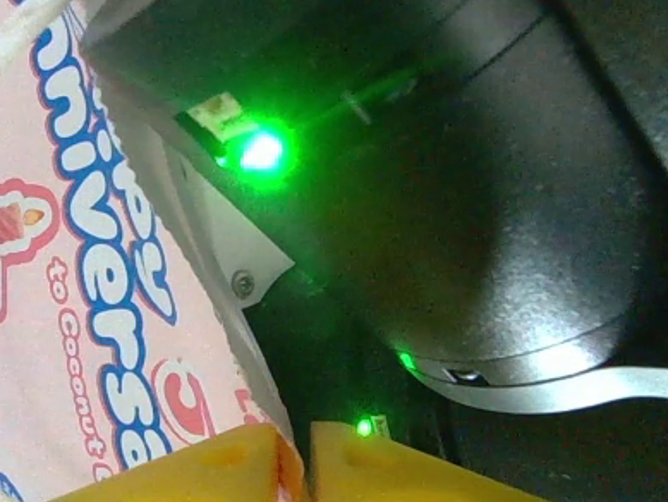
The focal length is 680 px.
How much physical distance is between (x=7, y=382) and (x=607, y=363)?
0.432ft

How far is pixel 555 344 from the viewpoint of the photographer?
0.226 ft

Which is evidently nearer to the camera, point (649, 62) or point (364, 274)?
point (649, 62)

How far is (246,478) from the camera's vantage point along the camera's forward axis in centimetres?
7.4

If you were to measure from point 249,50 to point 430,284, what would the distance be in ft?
0.10

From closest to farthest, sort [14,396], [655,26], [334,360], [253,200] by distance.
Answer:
[655,26] → [253,200] → [334,360] → [14,396]

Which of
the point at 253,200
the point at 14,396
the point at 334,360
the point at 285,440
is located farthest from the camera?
the point at 14,396

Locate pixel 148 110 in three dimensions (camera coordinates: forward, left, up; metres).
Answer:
(0.060, 0.017, 0.013)

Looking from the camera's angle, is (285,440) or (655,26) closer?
(655,26)

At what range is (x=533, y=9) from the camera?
0.05 metres

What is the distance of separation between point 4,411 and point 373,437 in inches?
4.36

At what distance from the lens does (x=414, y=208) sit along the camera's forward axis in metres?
0.06

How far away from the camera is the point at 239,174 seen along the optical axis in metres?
0.06

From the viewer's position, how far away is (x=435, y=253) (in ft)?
0.21

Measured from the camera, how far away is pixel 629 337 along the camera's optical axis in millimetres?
67

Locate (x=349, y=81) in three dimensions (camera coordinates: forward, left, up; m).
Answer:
(0.050, -0.001, 0.013)

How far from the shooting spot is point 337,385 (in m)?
0.12

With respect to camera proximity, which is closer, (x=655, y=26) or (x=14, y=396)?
(x=655, y=26)

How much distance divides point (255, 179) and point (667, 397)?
0.171 ft

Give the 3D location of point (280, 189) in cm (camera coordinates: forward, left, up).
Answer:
(6.1, 0.5, 0.6)

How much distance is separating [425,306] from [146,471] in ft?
0.12

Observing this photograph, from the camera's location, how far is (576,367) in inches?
2.79
